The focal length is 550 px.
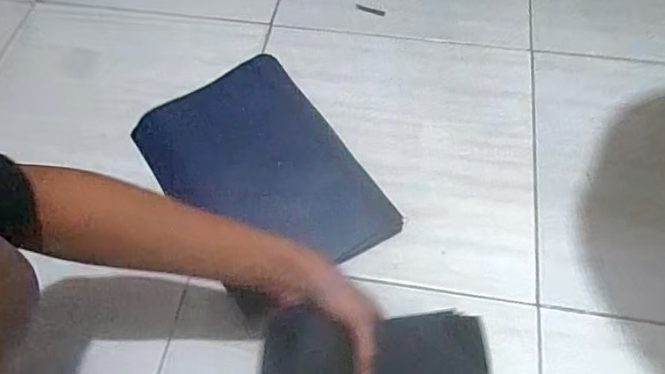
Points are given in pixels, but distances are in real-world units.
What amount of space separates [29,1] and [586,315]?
0.937 metres

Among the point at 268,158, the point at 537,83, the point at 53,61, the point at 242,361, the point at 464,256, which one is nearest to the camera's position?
the point at 242,361

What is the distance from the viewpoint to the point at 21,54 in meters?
0.912

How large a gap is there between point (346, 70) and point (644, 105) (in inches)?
16.82

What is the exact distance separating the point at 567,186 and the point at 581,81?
0.644 ft

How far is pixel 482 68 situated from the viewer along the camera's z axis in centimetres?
80.7

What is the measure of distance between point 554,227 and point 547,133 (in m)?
0.150

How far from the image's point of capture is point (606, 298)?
62.0 cm

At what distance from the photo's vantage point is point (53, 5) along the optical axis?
2.928 feet

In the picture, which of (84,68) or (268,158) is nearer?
(268,158)

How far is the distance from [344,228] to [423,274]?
109 mm

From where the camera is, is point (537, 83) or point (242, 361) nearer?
point (242, 361)

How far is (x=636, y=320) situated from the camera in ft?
1.987

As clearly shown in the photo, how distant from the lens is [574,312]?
608 mm

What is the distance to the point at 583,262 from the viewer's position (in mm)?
643

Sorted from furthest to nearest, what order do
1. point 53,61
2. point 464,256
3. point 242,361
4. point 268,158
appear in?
point 53,61 → point 268,158 → point 464,256 → point 242,361

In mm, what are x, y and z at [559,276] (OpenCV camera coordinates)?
(260, 103, 629)

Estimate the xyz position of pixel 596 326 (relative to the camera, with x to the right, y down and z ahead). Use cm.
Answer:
(28.9, 15.2, 60.1)

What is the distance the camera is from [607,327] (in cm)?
59.9

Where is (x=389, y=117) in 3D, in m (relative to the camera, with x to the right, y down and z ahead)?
(0.079, -0.097, 0.764)

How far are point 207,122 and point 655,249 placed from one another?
1.918 feet

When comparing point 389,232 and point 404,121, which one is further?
point 404,121

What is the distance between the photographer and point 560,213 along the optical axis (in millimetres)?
678
